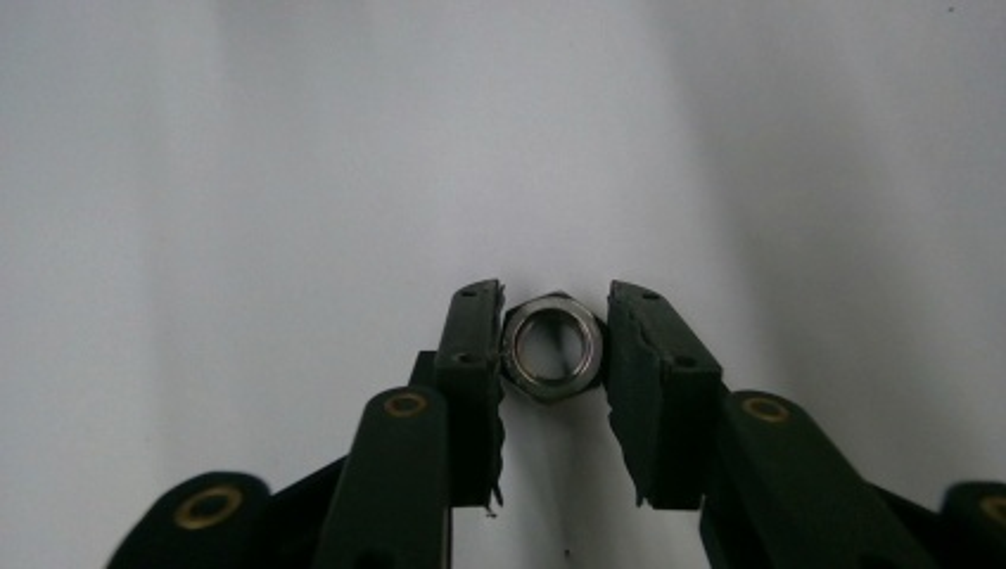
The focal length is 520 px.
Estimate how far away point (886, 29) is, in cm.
12.2
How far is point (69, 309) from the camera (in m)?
0.125
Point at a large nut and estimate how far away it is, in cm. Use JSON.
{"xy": [556, 311], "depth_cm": 9.0}
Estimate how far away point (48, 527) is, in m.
0.115
